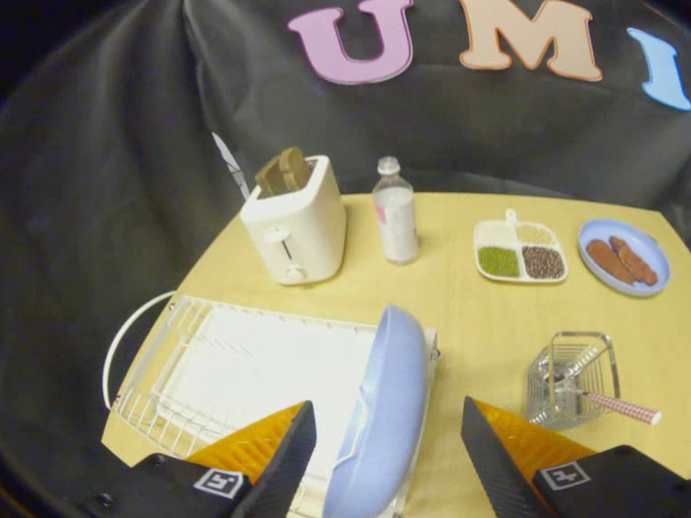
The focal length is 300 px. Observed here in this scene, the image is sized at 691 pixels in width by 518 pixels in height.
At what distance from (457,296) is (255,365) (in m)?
0.321

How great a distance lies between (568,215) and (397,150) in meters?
0.454

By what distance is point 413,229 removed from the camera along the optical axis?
1.496ft

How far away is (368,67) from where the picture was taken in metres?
0.563

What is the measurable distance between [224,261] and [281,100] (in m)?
0.482

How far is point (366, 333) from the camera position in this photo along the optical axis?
1.293 feet

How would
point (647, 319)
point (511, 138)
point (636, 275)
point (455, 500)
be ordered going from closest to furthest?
point (455, 500) → point (647, 319) → point (636, 275) → point (511, 138)

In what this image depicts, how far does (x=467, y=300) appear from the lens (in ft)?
1.341

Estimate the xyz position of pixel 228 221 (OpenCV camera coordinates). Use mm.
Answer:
(-357, -135, 855)

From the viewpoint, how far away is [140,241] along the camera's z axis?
24.24 inches

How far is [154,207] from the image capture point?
25.09 inches

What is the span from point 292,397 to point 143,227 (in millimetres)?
595

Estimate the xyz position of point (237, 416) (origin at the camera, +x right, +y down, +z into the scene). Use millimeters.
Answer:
(-162, 241, 343)

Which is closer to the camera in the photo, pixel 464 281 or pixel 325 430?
pixel 325 430

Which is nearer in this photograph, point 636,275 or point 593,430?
point 593,430

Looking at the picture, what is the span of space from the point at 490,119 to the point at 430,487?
802mm

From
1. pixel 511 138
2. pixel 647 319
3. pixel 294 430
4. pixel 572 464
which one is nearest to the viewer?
pixel 572 464

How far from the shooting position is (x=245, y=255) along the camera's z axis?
2.041ft

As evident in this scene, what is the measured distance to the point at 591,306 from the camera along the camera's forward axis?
336 mm

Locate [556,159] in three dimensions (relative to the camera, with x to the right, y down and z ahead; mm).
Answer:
(501, -306, 570)

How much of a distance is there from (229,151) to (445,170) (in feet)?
1.982

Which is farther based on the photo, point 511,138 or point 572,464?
point 511,138

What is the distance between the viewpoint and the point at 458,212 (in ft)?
1.898
